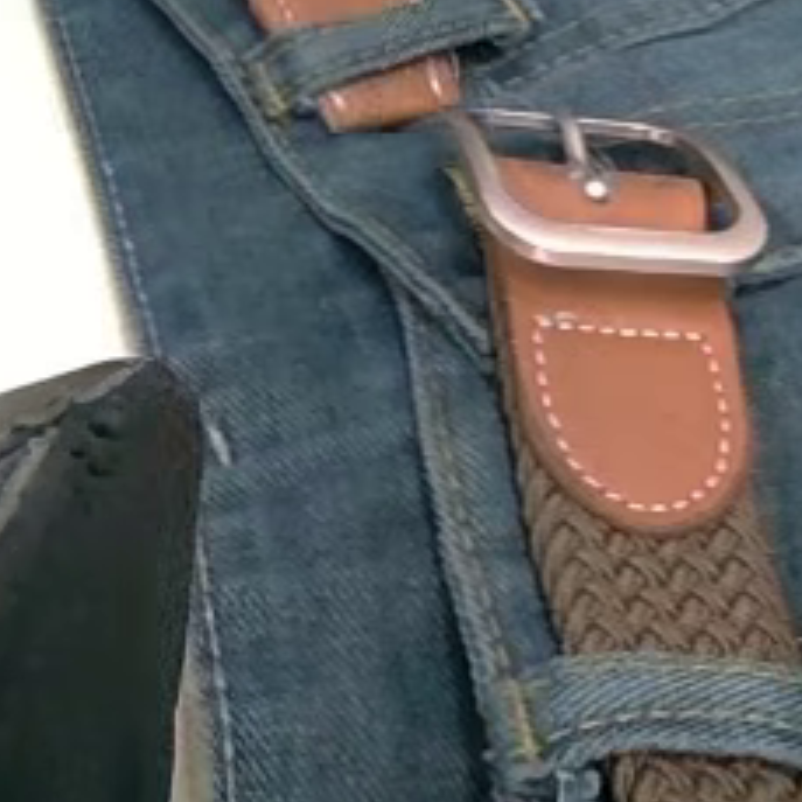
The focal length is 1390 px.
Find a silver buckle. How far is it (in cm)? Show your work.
Position in the image: (726, 250)
Endpoints: (471, 181), (760, 213)
Size in the image = √((760 − 471)² + (213 − 181)²) = 291 px
Physical size ≈ 4.1 cm
Distance = focal length × physical size / size in the image = 1390 × 4.1 / 291 = 19.6 cm
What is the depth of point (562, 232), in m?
0.185
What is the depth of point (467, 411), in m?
0.181
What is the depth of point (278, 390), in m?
0.192
